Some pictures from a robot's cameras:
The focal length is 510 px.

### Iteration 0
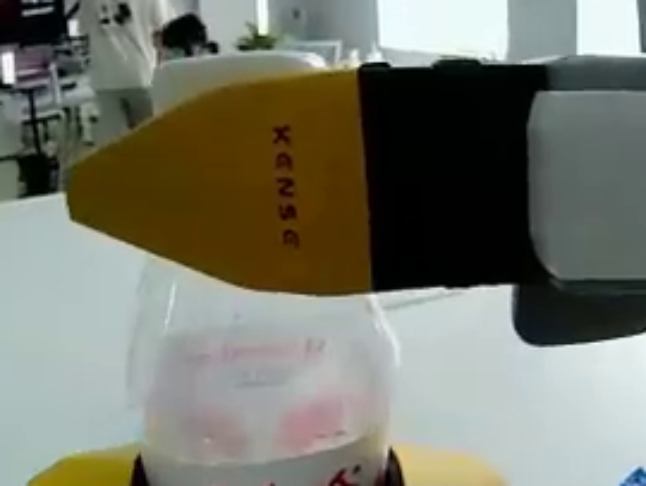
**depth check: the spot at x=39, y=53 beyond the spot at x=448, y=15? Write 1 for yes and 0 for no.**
0

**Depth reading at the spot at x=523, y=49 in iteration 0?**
~2.92 meters.

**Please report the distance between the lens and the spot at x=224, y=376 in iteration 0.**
~0.09 meters.


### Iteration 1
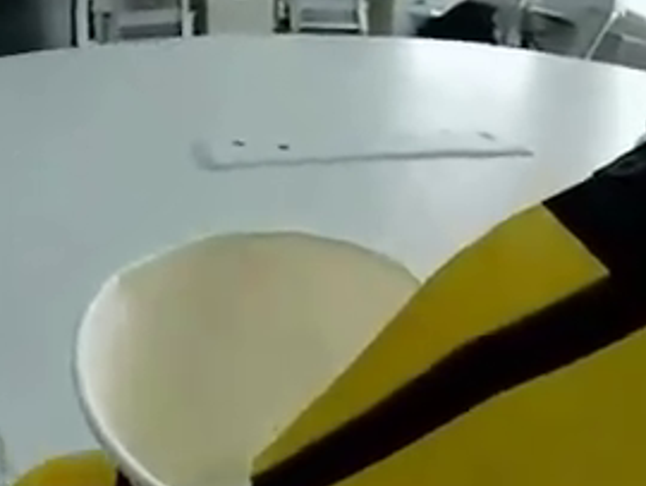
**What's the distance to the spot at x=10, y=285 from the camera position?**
~0.21 meters.

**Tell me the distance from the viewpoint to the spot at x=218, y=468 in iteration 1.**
~0.11 meters.

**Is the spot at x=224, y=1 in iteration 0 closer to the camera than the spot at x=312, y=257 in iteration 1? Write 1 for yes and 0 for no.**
0

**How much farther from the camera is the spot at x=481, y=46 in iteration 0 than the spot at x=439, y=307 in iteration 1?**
3.25 meters.

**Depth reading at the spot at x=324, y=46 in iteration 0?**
~3.15 meters.

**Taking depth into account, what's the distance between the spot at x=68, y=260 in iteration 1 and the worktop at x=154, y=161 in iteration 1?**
~0.13 meters.

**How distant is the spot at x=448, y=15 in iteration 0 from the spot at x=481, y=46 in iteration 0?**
~0.45 meters.

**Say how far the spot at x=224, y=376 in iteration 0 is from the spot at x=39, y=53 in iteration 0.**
~3.47 meters.

